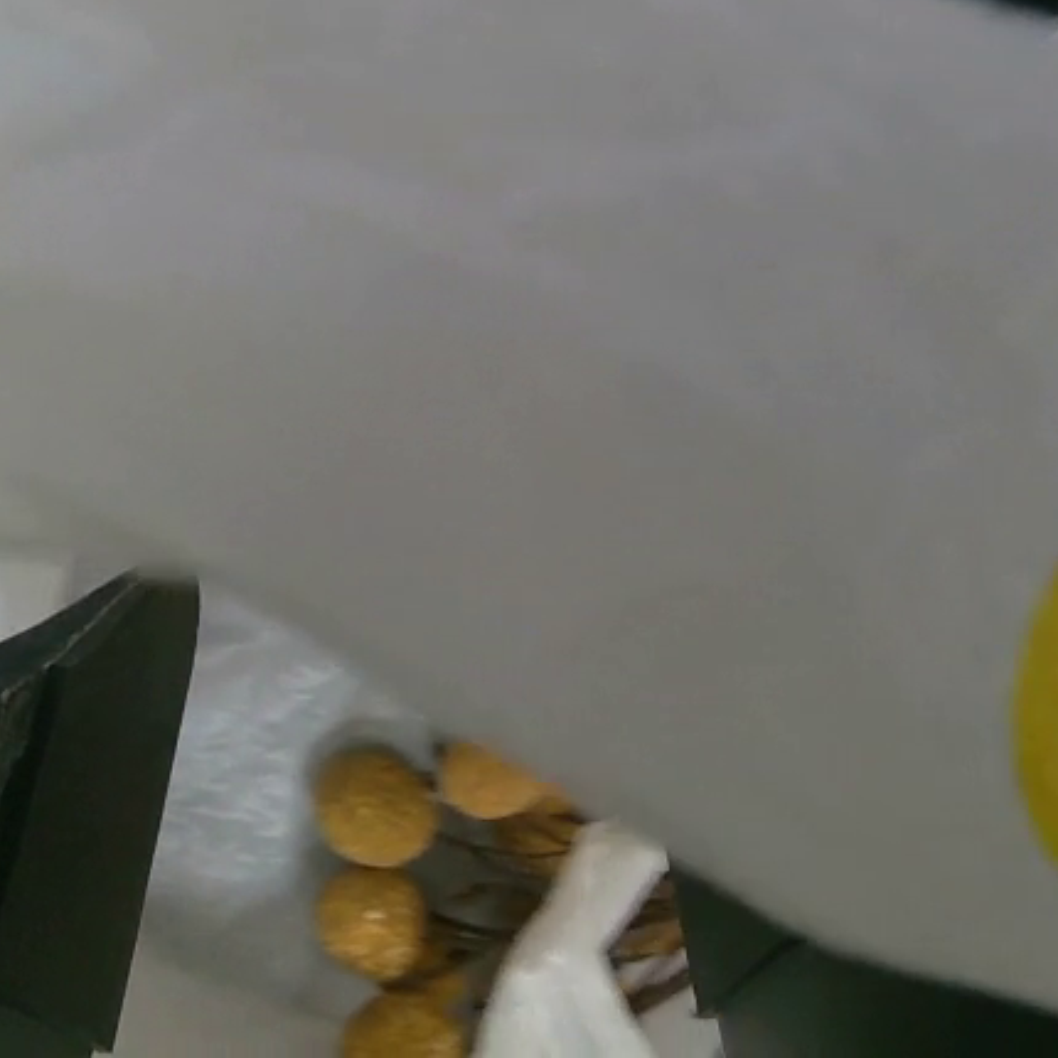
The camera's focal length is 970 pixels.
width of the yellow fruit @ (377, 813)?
2.6 centimetres
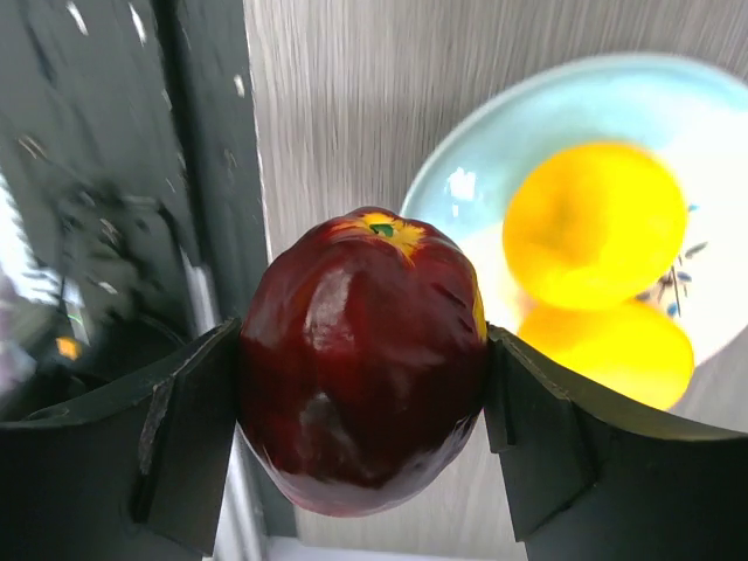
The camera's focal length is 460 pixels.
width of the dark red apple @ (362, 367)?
6.5 centimetres
